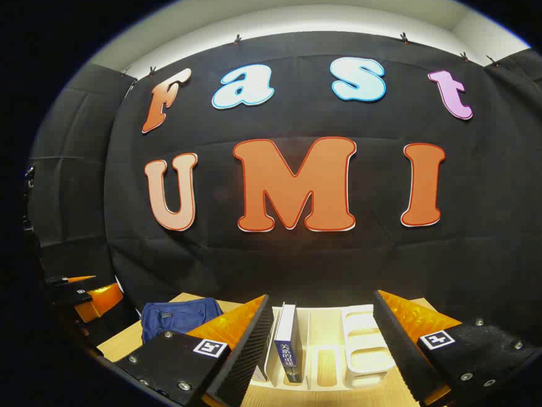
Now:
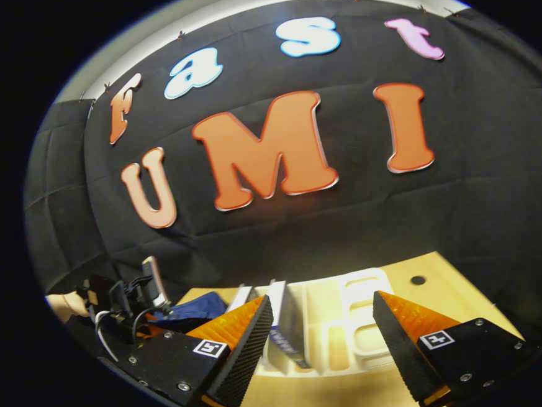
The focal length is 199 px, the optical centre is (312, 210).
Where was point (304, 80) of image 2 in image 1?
[346, 126]
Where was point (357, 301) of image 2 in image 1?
[356, 330]
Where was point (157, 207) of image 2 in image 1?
[175, 209]
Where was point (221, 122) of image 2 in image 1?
[263, 147]
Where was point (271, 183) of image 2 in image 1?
[296, 217]
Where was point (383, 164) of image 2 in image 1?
[397, 218]
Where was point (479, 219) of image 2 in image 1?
[469, 273]
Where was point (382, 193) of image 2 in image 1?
[389, 242]
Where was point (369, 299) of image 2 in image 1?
[363, 332]
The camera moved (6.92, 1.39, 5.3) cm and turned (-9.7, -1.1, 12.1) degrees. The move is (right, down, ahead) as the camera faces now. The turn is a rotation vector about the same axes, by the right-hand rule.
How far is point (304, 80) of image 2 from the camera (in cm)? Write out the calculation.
Match in image 1: (346, 126)
Lens distortion: too large to triangulate
Depth ≈ 46.0 cm
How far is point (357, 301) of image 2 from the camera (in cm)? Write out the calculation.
Match in image 1: (356, 330)
Lens distortion: too large to triangulate
Depth ≈ 37.6 cm
